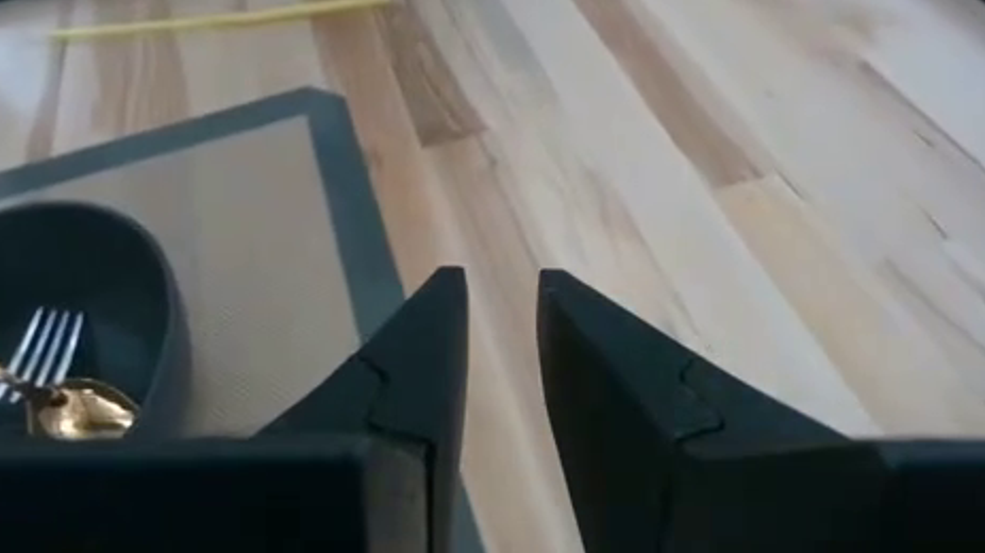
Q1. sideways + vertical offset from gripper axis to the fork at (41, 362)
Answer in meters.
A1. left 0.184 meters, then down 0.123 meters

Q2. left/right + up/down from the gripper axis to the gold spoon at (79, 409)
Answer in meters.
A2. left 0.157 meters, then down 0.130 meters

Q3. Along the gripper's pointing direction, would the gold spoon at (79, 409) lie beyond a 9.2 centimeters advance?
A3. yes

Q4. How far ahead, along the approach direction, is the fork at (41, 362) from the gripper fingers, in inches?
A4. 6.1 inches

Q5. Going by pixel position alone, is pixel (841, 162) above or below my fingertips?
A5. above

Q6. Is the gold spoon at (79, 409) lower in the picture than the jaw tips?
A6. yes

